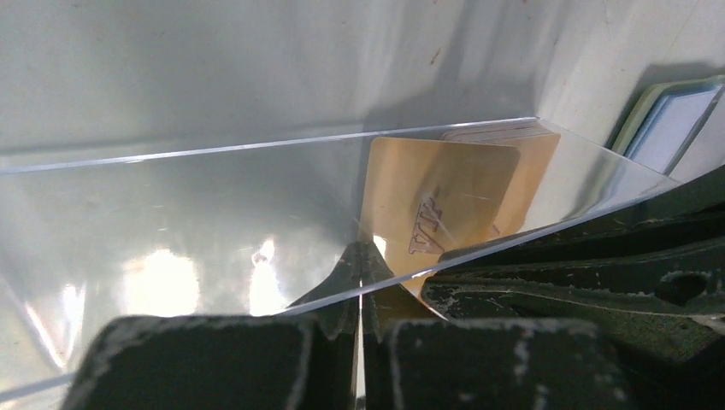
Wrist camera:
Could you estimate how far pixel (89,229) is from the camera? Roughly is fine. Depth: 10 centimetres.
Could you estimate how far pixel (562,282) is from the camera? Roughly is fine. Depth: 10 centimetres.
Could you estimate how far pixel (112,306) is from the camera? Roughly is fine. Depth: 12 centimetres.
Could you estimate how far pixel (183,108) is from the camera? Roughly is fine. Depth: 9 centimetres.
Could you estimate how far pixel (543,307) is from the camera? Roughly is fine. Depth: 10 centimetres.
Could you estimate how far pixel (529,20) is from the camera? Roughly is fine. Depth: 13 centimetres.
